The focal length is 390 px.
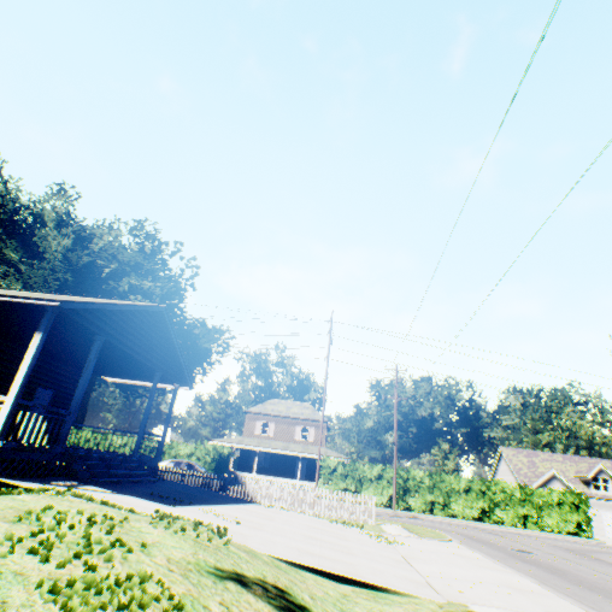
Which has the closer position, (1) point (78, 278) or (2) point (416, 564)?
(2) point (416, 564)

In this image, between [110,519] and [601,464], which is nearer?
[110,519]

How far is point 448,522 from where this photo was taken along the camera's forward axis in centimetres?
2988

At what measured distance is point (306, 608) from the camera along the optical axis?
17.9 ft

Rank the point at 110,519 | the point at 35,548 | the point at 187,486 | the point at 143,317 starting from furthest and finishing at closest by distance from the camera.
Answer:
the point at 187,486
the point at 143,317
the point at 110,519
the point at 35,548

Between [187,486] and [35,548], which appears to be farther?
[187,486]

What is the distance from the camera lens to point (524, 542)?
2212 centimetres

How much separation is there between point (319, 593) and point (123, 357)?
38.2 ft

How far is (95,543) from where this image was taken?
4803 mm

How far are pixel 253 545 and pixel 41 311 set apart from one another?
847 cm

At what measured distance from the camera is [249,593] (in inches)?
192

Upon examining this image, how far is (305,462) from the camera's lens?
156ft

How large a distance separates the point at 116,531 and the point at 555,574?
46.1ft

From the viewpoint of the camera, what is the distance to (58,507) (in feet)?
21.6

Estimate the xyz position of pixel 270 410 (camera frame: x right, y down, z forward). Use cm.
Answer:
(-467, 1319, 5028)

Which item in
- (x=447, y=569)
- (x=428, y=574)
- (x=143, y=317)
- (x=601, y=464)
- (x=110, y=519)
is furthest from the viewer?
(x=601, y=464)

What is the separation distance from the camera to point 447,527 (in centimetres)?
2502

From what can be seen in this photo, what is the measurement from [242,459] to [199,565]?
4584cm

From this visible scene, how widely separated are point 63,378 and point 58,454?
8.12 m

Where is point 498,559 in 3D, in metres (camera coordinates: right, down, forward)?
(6.70, 8.83, 14.34)

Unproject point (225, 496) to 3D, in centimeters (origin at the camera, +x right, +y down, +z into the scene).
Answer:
(-337, 788, 1652)

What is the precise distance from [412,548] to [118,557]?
40.4 feet

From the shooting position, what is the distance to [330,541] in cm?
1172
